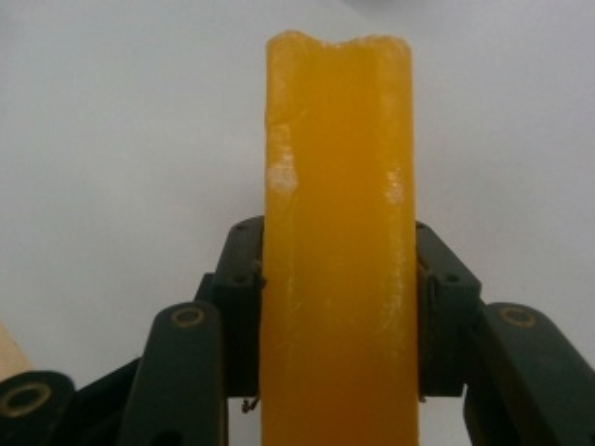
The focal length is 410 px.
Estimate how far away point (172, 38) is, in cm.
22.1
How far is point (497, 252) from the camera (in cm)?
18.3
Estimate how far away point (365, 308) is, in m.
0.077
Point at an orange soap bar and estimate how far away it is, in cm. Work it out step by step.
Position in the image: (339, 348)
Edge pixels: (263, 242), (414, 242)
Span in the image = 414 - 263 = 151 px
True span ≈ 2.9 cm
Depth = focal length · true span / span in the image = 410 · 2.9 / 151 = 7.9 cm
